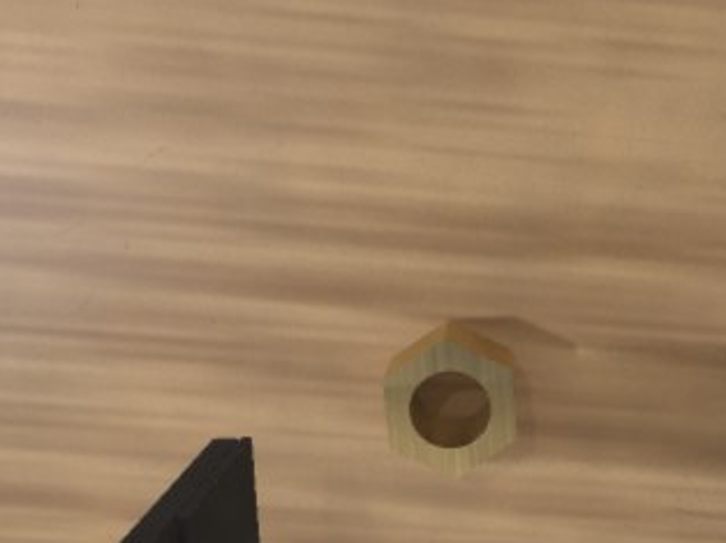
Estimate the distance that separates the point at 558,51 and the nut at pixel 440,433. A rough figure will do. The distance separating the point at 558,51 and the nut at pixel 440,433 is roughly 8 cm.
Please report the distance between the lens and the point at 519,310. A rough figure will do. The z-distance from the camera to the point at 519,310 is 15 cm.
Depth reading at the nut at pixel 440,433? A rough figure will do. The estimated depth of the nut at pixel 440,433 from the camera is 15 cm.
